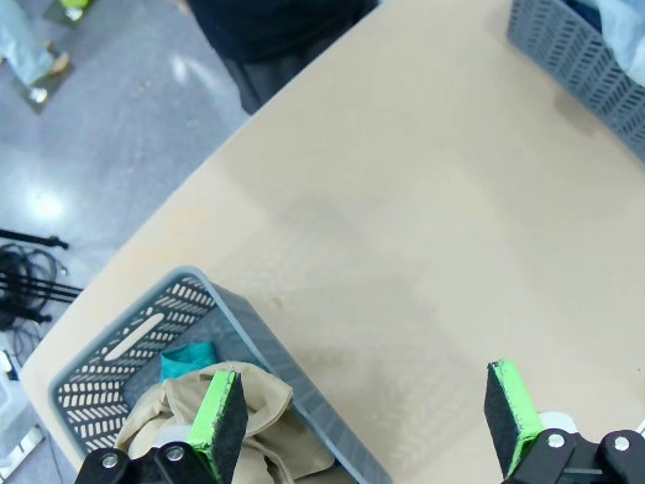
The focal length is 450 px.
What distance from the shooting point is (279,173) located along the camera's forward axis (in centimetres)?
51.3

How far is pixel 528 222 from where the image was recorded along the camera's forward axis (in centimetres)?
45.6

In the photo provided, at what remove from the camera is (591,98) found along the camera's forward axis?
1.452ft

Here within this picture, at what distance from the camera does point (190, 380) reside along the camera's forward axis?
342 millimetres

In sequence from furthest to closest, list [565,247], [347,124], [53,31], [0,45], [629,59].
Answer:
[53,31], [0,45], [347,124], [565,247], [629,59]

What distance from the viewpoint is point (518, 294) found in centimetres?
44.5

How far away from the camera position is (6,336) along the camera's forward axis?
1.539m

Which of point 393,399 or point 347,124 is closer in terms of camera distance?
point 393,399

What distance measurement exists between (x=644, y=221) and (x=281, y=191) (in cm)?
43.4

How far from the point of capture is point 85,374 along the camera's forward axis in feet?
1.325

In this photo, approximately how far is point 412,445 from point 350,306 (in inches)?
6.46

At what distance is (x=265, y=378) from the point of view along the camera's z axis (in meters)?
0.332

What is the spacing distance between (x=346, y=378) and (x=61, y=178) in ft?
5.410

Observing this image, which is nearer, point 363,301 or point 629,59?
point 629,59

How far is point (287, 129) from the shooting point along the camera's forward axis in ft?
1.713

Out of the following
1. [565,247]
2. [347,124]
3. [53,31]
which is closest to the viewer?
[565,247]

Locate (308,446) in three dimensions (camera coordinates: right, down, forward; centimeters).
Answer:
(-1.4, 18.3, 37.4)

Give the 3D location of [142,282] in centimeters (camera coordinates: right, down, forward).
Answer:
(-22.0, 5.0, 51.7)

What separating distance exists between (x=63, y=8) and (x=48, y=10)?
129mm

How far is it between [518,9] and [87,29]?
2038mm

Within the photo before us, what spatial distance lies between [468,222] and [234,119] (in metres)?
1.231

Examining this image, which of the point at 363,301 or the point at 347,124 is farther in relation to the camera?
the point at 347,124

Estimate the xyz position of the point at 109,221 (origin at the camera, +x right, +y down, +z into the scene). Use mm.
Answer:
(-793, -71, 1539)
